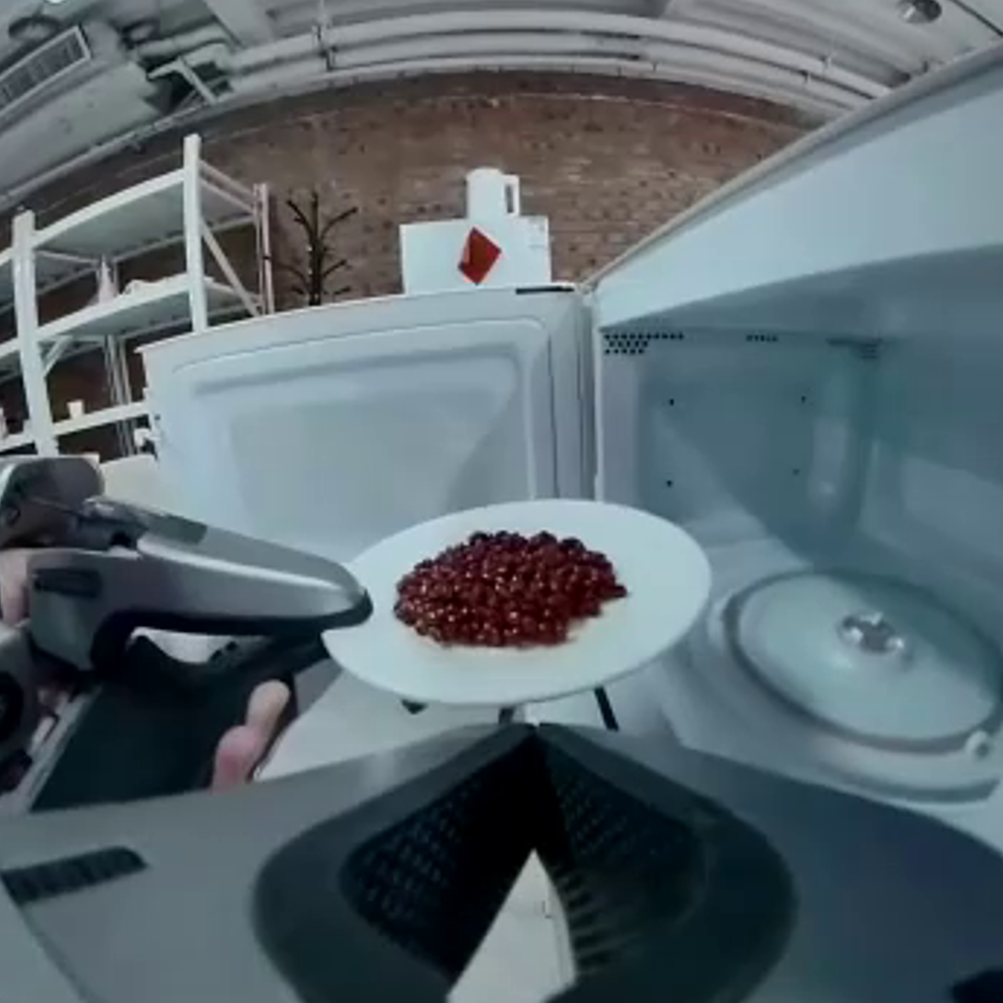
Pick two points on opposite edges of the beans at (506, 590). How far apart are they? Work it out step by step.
Physical size ≈ 8.3 cm
Edge pixels: (397, 590), (625, 590)
Apparent size = 625 - 397 = 228 px
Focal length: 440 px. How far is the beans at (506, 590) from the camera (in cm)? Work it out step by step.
Distance = focal length · physical size / apparent size = 440 · 8.3 / 228 = 16.0 cm
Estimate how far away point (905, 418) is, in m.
0.278
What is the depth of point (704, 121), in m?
1.570
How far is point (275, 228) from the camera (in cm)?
159.9
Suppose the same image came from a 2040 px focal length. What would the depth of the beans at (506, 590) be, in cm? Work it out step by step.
Distance = focal length · physical size / apparent size = 2040 · 8.3 / 228 = 74.3 cm
